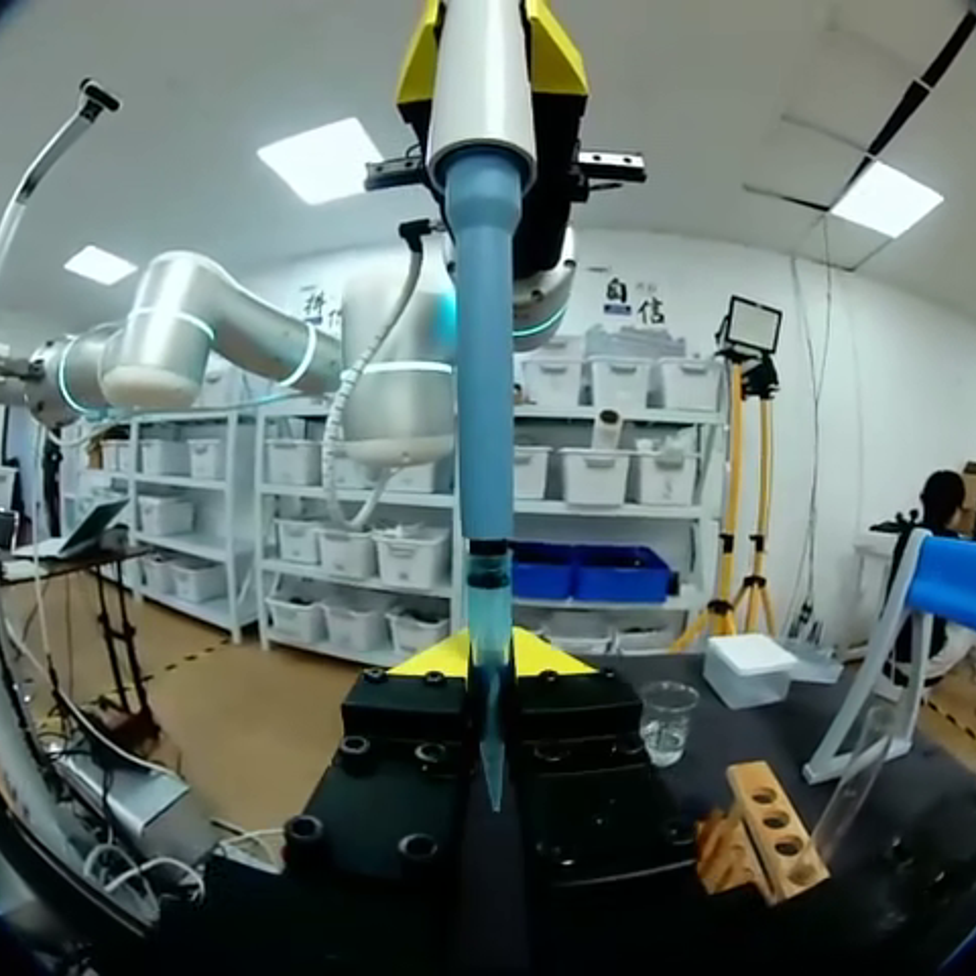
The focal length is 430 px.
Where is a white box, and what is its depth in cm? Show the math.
Pixel: (596, 476)
Edges: (565, 475), (628, 479)
Size in pixels = √((628 − 565)² + (479 − 475)²) = 63 px
Physical size ≈ 26.6 cm
Depth = focal length × physical size / size in pixels = 430 × 26.6 / 63 = 181.6 cm
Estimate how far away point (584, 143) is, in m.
1.553
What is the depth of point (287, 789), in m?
1.023
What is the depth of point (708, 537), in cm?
212.9
